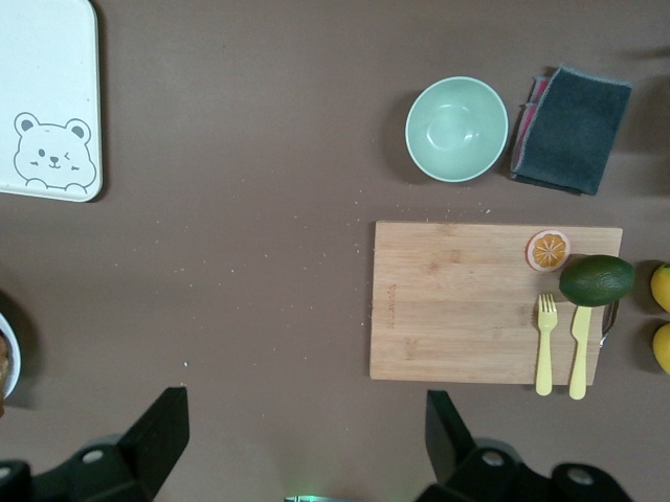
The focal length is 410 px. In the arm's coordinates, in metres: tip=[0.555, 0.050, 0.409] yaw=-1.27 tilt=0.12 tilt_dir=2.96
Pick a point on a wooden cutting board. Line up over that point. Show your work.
Wooden cutting board: at (456, 288)
Spot straight below the gripper: (342, 230)
Error right in the image ≈ 0.159 m
Error up in the image ≈ -0.080 m
Image right, in the arm's axes = (cos(yaw), sin(yaw)) = (cos(-1.27), sin(-1.27)) = (0.296, -0.955)
Image up, in the arm's axes = (-sin(yaw), cos(yaw)) = (0.955, 0.296)
Move = error right × image right + error up × image up = 0.159 × (0.296, -0.955) + (-0.080) × (0.955, 0.296) = (-0.029, -0.176) m
Goal = tip + move = (0.555, 0.050) + (-0.029, -0.176) = (0.526, -0.126) m
Distance to move = √((-0.029)² + (-0.176)²) = 0.178 m
Lined up already (within 0.02 m)? 0.178 ≥ 0.02, so no
